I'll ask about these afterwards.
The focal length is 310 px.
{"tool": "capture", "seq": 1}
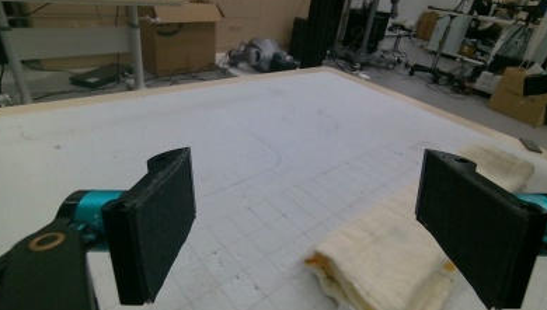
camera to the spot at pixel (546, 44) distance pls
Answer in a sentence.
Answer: Along the camera's viewing axis, the spot at pixel (546, 44) is 2807 mm out.
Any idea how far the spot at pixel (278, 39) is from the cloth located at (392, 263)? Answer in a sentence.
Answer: From the spot at pixel (278, 39) to the cloth located at (392, 263) it is 3470 mm.
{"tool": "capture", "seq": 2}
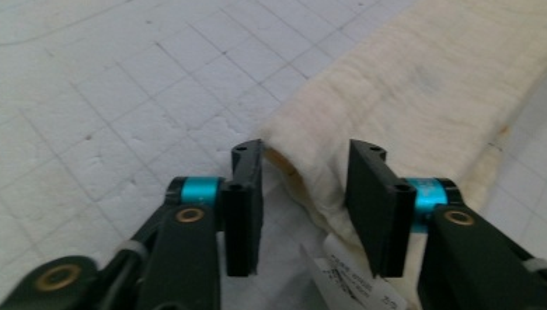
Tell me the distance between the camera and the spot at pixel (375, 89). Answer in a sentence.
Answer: The z-distance from the camera to the spot at pixel (375, 89) is 124 mm.
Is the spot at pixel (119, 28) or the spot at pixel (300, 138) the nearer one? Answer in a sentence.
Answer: Weighing the spot at pixel (119, 28) against the spot at pixel (300, 138) for camera distance, the nearer is the spot at pixel (300, 138).
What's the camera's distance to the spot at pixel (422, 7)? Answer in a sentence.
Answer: The depth at the spot at pixel (422, 7) is 148 mm.
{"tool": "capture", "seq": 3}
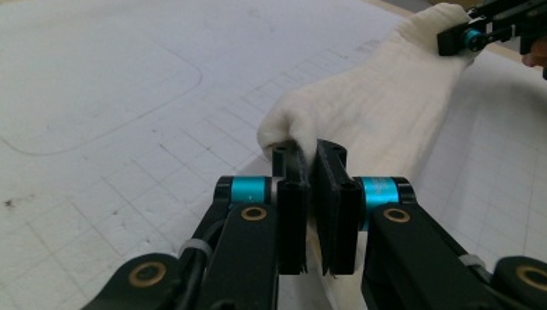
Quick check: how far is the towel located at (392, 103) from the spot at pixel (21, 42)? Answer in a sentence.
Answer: The real-world distance between the towel located at (392, 103) and the spot at pixel (21, 42) is approximately 307 mm.
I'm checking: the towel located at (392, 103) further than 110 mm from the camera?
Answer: yes
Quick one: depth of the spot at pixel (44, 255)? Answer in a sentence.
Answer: In camera coordinates, the spot at pixel (44, 255) has a depth of 143 mm.
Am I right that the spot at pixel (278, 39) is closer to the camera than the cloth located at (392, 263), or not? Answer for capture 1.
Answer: no
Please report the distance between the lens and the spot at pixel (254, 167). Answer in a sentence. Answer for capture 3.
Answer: The distance from the camera to the spot at pixel (254, 167) is 198 mm.
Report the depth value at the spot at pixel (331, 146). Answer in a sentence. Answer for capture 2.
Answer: In camera coordinates, the spot at pixel (331, 146) has a depth of 97 mm.
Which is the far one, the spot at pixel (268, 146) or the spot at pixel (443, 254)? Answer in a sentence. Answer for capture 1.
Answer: Between the spot at pixel (268, 146) and the spot at pixel (443, 254), the one lying at greater depth is the spot at pixel (268, 146).
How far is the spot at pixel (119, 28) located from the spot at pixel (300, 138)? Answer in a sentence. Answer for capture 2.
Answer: The Euclidean distance from the spot at pixel (119, 28) to the spot at pixel (300, 138) measures 107 mm.
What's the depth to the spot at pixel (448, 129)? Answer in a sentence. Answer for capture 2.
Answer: The spot at pixel (448, 129) has a depth from the camera of 122 mm.
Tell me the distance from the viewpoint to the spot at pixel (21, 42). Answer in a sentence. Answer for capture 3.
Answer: The camera is separated from the spot at pixel (21, 42) by 258 mm.
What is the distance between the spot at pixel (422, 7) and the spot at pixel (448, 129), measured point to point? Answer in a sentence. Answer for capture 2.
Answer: As the crow flies, the spot at pixel (422, 7) to the spot at pixel (448, 129) is 68 mm.
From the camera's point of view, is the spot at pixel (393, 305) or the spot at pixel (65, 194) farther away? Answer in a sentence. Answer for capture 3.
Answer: Of the spot at pixel (65, 194) and the spot at pixel (393, 305), the one farther from the camera is the spot at pixel (65, 194).
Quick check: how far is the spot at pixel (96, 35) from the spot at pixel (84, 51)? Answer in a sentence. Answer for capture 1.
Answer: The distance of the spot at pixel (96, 35) from the spot at pixel (84, 51) is about 104 mm.
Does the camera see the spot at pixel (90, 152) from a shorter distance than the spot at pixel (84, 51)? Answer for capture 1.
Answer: yes
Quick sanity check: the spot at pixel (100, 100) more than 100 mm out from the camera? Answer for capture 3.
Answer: yes
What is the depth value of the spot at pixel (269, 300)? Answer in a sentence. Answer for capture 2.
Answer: The camera is separated from the spot at pixel (269, 300) by 97 mm.
